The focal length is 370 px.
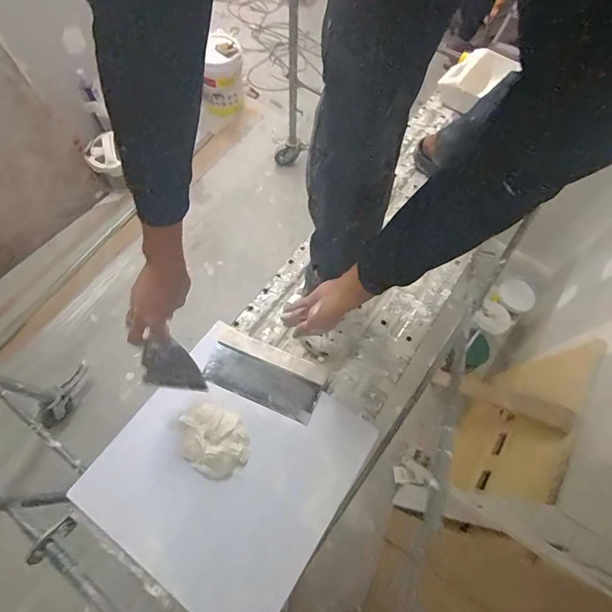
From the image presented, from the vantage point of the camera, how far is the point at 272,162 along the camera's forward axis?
2300 mm

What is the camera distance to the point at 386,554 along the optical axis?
1381 mm

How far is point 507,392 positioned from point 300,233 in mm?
1421

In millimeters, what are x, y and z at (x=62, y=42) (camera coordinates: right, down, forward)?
(-1132, -1229, 1690)

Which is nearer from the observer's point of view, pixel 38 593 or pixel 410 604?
pixel 410 604

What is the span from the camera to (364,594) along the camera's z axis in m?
1.357

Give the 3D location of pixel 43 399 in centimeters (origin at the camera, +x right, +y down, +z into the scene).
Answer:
(-100.3, 35.4, 143.6)

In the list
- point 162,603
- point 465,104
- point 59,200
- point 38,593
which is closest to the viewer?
point 162,603

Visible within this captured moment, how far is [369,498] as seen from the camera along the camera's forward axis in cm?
159.3

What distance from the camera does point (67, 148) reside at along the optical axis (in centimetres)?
190.6

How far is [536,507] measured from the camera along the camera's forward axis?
990mm

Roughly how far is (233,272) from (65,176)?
0.998m

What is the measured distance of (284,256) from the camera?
225.0cm

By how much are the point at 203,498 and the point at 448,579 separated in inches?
35.76

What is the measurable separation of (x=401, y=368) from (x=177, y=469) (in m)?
0.500

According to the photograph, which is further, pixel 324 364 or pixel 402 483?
pixel 402 483

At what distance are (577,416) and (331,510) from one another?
814 millimetres

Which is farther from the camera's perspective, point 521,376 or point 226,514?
point 521,376

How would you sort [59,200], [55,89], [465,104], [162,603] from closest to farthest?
[162,603] < [465,104] < [55,89] < [59,200]

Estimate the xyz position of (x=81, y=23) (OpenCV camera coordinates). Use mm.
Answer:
(-1096, -1382, 1769)

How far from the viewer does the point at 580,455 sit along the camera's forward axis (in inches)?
38.51

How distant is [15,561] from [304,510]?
4.685 feet

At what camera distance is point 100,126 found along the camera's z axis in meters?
1.958
